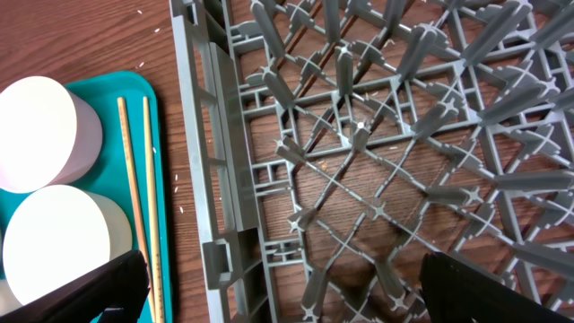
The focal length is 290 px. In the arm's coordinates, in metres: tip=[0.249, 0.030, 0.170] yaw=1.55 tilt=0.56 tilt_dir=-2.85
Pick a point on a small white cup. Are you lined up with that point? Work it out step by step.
Small white cup: at (50, 125)
Where the gripper would land: (320, 217)
Gap right in the image ≈ -0.266 m
Gap up in the image ≈ 0.086 m
Image right, in the arm's axes = (cos(yaw), sin(yaw)) = (cos(1.55), sin(1.55)) = (0.021, 1.000)
Image up, in the arm's axes = (-sin(yaw), cos(yaw)) = (-1.000, 0.021)
Move = gap right · image right + gap up · image up = -0.266 · (0.021, 1.000) + 0.086 · (-1.000, 0.021) = (-0.092, -0.264) m
New position = tip + move = (0.249, 0.030) + (-0.092, -0.264) = (0.157, -0.234) m
Length of the move = √((-0.092)² + (-0.264)²) = 0.280 m
Lined up (within 0.02 m)? 0.280 ≥ 0.02, so no
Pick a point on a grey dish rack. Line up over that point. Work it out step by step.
Grey dish rack: at (236, 231)
Where the gripper would land: (320, 217)
Gap right in the image ≈ -0.058 m
Gap up in the image ≈ -0.006 m
Image right, in the arm's axes = (cos(yaw), sin(yaw)) = (cos(1.55), sin(1.55)) = (0.021, 1.000)
Image up, in the arm's axes = (-sin(yaw), cos(yaw)) = (-1.000, 0.021)
Move = gap right · image right + gap up · image up = -0.058 · (0.021, 1.000) + (-0.006) · (-1.000, 0.021) = (0.005, -0.058) m
New position = tip + move = (0.249, 0.030) + (0.005, -0.058) = (0.254, -0.028) m
Length of the move = √(0.005² + (-0.058)²) = 0.058 m
Already lined up (within 0.02 m)? 0.058 ≥ 0.02, so no
